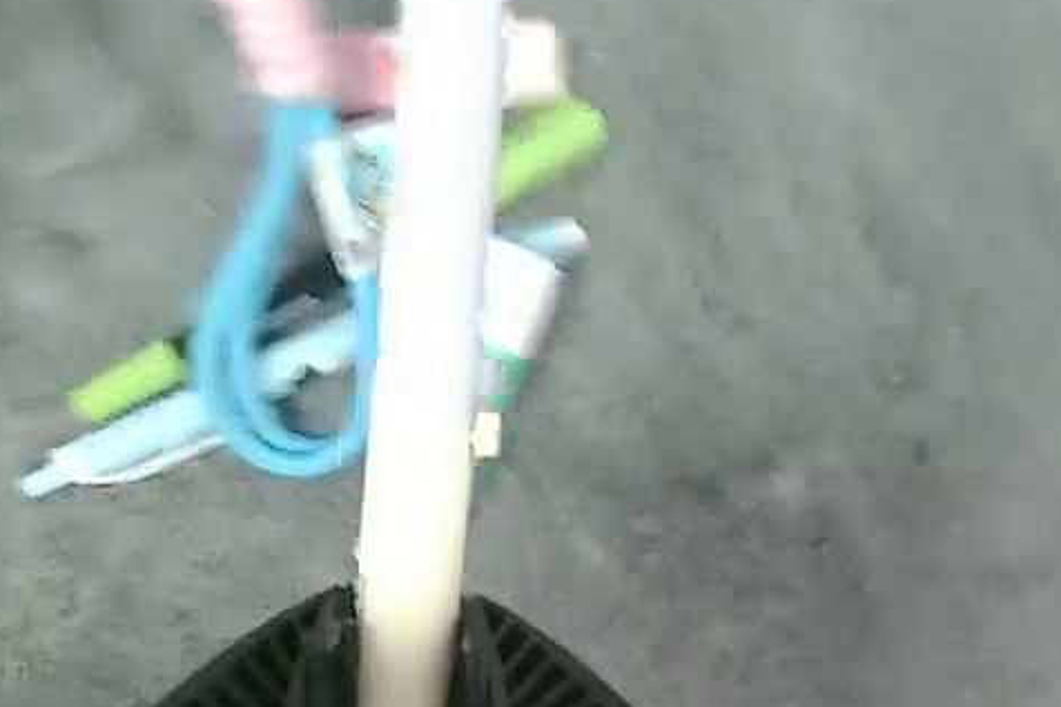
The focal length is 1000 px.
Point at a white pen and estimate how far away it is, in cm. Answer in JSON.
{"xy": [424, 268], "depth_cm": 12.7}
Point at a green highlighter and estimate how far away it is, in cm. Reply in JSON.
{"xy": [538, 150], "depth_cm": 23.6}
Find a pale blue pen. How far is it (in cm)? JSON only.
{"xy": [114, 451], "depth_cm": 22.9}
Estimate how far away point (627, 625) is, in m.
0.259
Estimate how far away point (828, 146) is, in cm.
25.5
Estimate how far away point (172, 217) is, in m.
0.234
